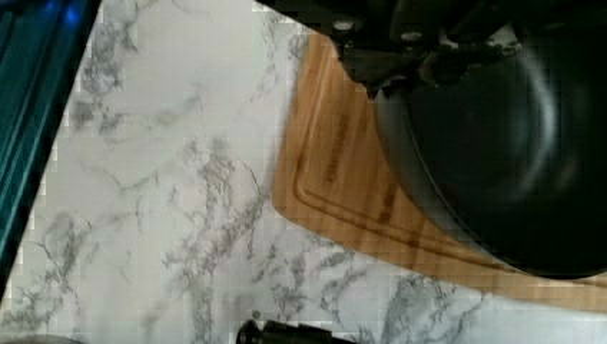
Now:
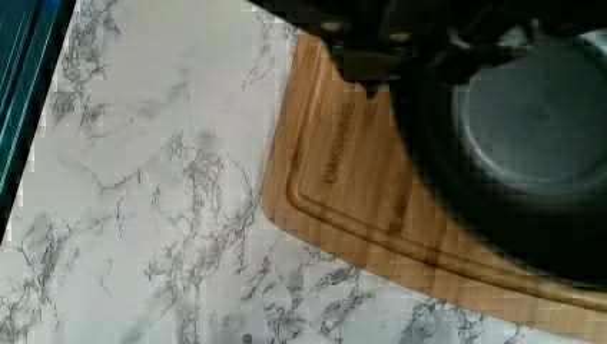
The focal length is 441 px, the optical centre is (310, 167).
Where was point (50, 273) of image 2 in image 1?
[71, 265]
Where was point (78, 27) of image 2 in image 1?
[96, 45]
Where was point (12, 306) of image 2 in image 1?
[33, 296]
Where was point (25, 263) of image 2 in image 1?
[46, 256]
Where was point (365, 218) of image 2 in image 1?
[360, 210]
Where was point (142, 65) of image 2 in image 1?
[158, 79]
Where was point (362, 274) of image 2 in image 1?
[356, 256]
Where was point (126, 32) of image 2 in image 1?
[143, 51]
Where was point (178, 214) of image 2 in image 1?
[193, 210]
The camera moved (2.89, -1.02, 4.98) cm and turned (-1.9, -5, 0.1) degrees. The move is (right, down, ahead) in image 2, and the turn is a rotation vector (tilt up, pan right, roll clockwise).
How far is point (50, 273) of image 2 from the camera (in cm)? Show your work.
Same point in image 1: (71, 265)
Lens distortion: small
Without the rotation = (71, 265) rotated by (1.9, 5, -0.1) degrees = (120, 246)
Shift in x = 120 − 50 = 70 px
Pixels from centre = 120 − 310 = -190 px
Depth = (focal length × move right − pixels from centre × move ahead) ÷ shift = (441 × 2.89 − (-190) × 4.98) ÷ 70 = (1274.49 − (-946.2)) ÷ 70 = 2220.69 ÷ 70 = 31.7 cm
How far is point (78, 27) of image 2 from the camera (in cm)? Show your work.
Same point in image 1: (96, 45)
Lens distortion: small
Without the rotation = (96, 45) rotated by (1.9, 5, -0.1) degrees = (140, 34)
Shift in x = 140 − 78 = 62 px
Pixels from centre = 140 − 310 = -170 px
Depth = (focal length × move right − pixels from centre × move ahead) ÷ shift = (441 × 2.89 − (-170) × 4.98) ÷ 62 = (1274.49 − (-846.6)) ÷ 62 = 2121.09 ÷ 62 = 34.2 cm
